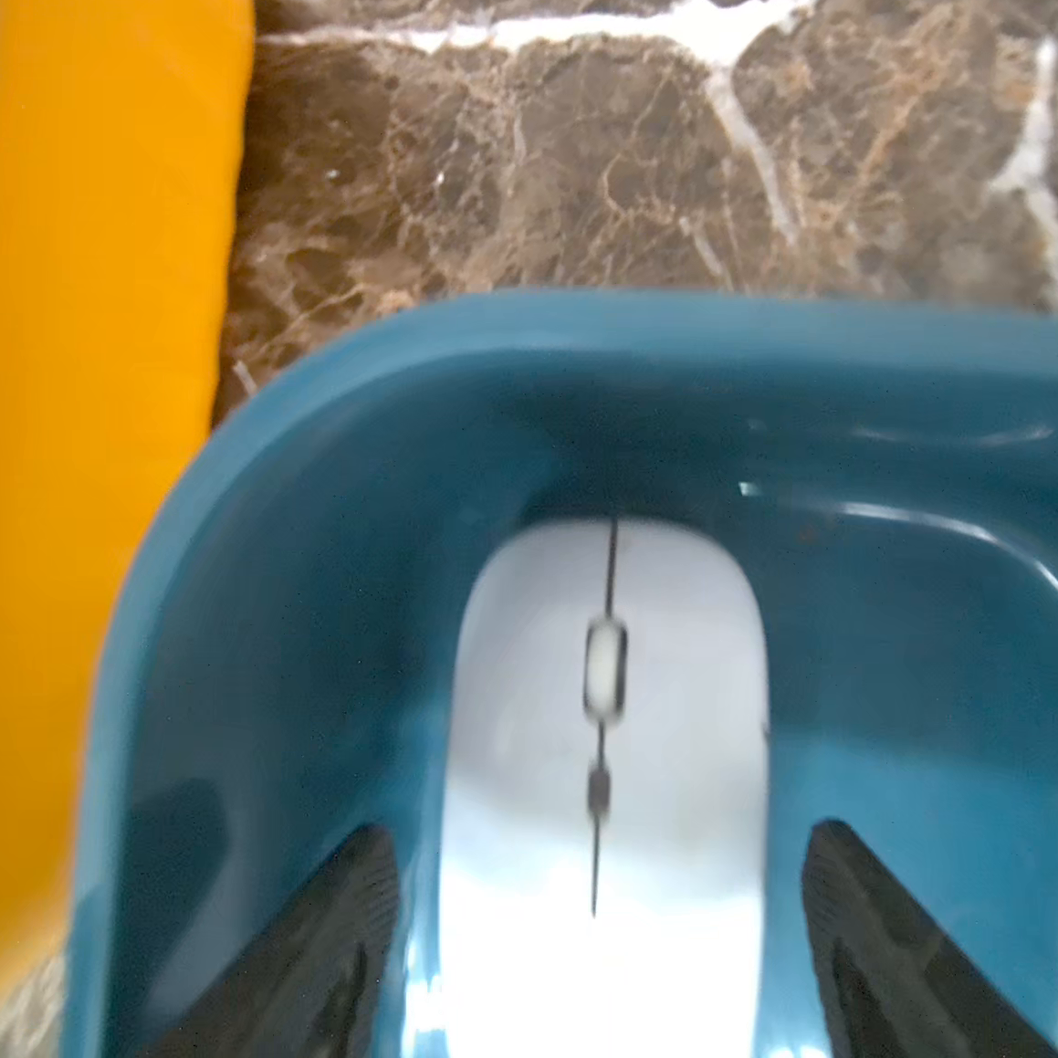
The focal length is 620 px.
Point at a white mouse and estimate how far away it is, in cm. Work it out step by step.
Position in the image: (635, 976)
Edge pixels: (445, 786), (765, 793)
Size in the image = sqrt((765 - 445)^2 + (793 - 786)^2) = 320 px
Real size ≈ 5.2 cm
Depth = focal length * real size / size in the image = 620 * 5.2 / 320 = 10.1 cm
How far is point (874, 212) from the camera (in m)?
0.122
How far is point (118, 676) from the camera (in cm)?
6.6
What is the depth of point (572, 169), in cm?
12.8
